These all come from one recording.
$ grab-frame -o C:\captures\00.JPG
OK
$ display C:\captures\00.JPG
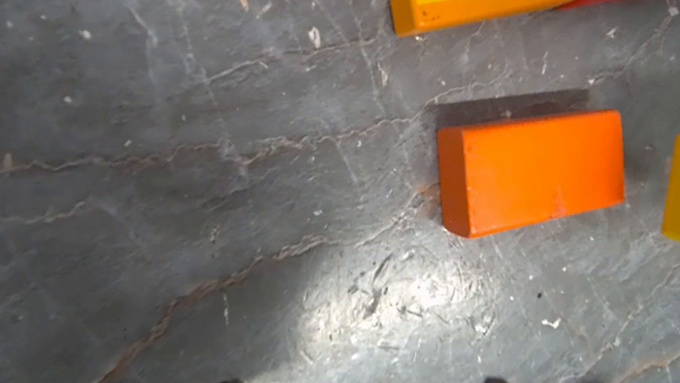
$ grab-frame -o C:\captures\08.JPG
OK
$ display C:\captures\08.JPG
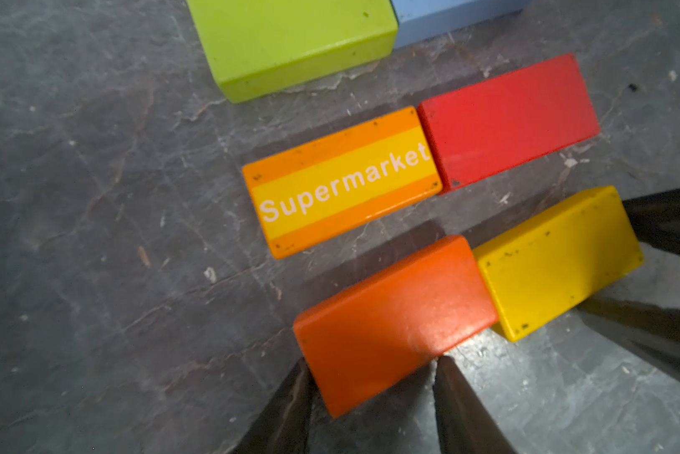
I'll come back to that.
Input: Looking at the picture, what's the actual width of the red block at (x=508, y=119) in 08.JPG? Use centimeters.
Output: Roughly 3 cm.
